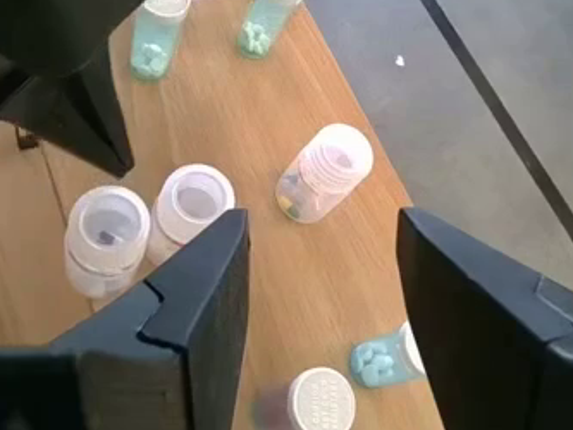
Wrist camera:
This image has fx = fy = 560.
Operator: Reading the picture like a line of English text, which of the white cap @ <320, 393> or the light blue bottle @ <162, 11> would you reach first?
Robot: the light blue bottle
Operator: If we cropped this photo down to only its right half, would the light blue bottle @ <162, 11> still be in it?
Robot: no
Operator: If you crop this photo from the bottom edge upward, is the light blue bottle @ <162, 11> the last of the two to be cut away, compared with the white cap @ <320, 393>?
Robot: yes
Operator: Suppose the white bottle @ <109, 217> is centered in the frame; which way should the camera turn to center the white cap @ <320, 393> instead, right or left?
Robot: right
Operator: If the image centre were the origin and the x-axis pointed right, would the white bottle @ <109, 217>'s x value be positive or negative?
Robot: negative
